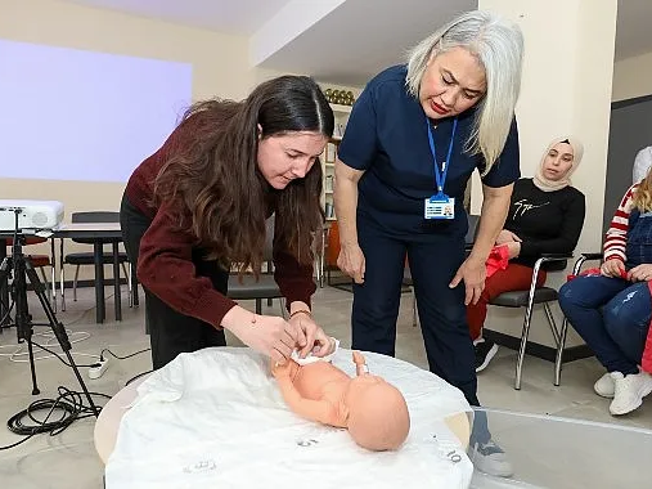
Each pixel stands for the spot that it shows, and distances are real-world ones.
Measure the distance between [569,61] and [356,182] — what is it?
159 cm

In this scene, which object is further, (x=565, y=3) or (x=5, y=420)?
(x=565, y=3)

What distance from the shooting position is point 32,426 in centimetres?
186

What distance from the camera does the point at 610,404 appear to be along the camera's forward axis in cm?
212

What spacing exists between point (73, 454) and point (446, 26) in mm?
1735

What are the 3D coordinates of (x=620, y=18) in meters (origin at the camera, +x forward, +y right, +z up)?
(4.42, 2.55, 1.96)

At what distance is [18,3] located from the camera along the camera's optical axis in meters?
4.59

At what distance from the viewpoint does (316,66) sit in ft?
18.2

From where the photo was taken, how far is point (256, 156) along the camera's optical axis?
3.41ft

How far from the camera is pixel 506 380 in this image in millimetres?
2453

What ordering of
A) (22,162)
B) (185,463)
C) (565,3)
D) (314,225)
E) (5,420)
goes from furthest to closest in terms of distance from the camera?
1. (22,162)
2. (565,3)
3. (5,420)
4. (314,225)
5. (185,463)

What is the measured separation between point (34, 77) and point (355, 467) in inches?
201

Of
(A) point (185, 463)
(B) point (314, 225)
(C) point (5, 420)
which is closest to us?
(A) point (185, 463)

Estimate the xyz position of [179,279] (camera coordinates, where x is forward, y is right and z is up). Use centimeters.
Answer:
(101, -29, -7)

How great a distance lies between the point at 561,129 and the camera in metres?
2.53

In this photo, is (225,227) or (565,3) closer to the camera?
(225,227)

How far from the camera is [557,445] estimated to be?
4.41 ft

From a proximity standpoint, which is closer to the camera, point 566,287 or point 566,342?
point 566,287

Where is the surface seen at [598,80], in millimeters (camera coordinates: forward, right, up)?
(2531, 1355, 815)

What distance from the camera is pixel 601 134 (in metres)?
2.58

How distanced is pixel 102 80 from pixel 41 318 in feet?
8.16

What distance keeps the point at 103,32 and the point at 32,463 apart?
4.46m

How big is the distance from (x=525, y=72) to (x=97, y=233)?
8.51ft
